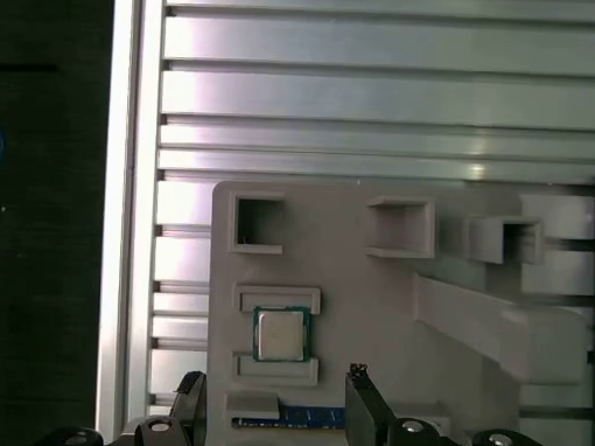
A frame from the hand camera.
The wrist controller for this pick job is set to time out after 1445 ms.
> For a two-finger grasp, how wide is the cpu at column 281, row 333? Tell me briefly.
Somewhere near 0.037 m.
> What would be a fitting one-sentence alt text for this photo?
A robot gripper hovers over a grey fixture holding a computer chip on a ribbed metal surface.
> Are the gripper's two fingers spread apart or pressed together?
Spread apart
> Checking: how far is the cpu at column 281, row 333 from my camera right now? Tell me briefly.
Approximately 0.305 m.
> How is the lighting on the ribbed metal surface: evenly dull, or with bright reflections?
With bright reflections
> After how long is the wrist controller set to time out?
1445 ms
